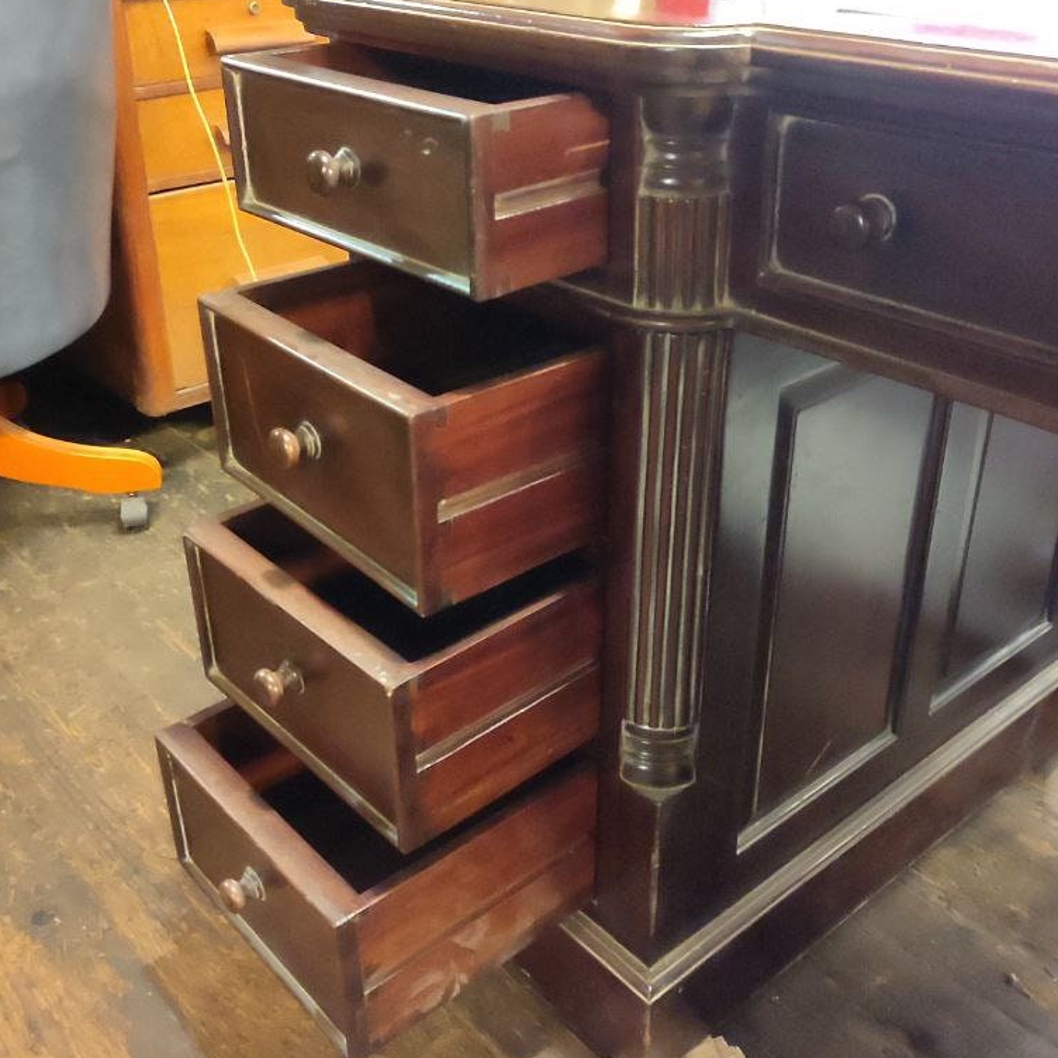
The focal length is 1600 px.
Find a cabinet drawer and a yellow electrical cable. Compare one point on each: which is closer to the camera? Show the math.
Cabinet drawer: pixel (360, 884), depth: about 135.0 cm
Yellow electrical cable: pixel (193, 96), depth: about 219.8 cm
Compare the depths: 135.0 < 219.8
Closer to the camera: cabinet drawer
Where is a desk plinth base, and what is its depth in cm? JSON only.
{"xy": [801, 888], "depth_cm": 144.3}
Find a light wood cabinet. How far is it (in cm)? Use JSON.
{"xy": [180, 148], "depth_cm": 221.8}
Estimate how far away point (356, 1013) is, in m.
1.199
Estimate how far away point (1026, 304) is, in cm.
93.7
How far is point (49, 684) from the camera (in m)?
1.884
